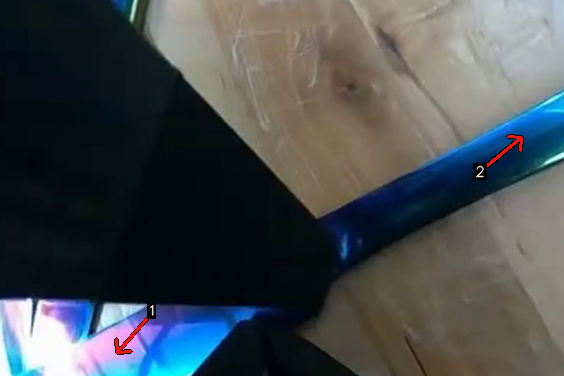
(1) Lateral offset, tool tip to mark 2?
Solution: right 1.3 in
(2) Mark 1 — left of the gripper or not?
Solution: yes
